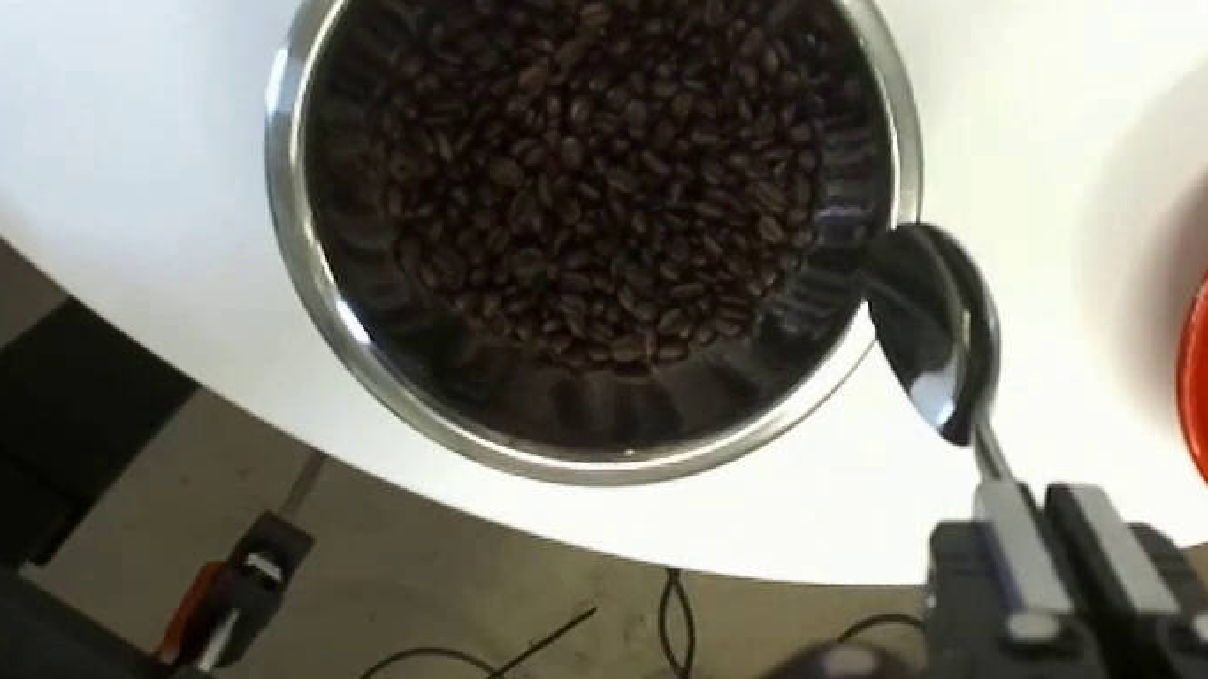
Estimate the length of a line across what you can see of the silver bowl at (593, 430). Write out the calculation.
True size ≈ 20.4 cm
Edge pixels: (267, 162), (918, 162)
Size in the image = 918 - 267 = 651 px
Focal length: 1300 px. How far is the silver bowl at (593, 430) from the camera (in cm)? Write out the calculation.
Distance from the camera = focal length · true size / size in the image = 1300 · 20.4 / 651 = 40.7 cm
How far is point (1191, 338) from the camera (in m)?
0.487
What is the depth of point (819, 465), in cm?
54.5
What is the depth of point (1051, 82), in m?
0.486
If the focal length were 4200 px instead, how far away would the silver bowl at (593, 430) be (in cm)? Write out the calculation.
Distance from the camera = focal length · true size / size in the image = 4200 · 20.4 / 651 = 131.6 cm
